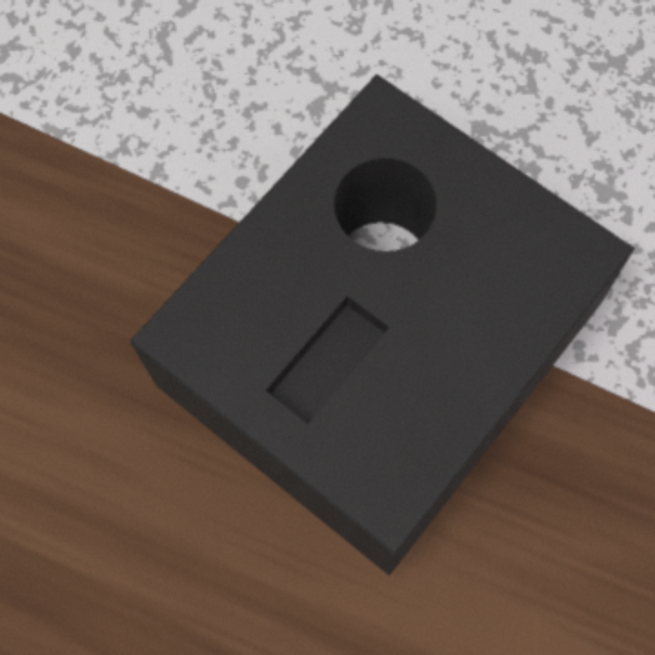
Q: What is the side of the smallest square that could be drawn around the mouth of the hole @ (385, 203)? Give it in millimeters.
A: 25
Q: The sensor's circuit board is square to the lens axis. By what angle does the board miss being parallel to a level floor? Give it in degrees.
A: 20
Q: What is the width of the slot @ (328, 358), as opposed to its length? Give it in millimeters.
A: 13
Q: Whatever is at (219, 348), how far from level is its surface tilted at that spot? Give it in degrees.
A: 0
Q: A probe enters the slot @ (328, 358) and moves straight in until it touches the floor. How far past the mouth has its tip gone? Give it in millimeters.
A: 6
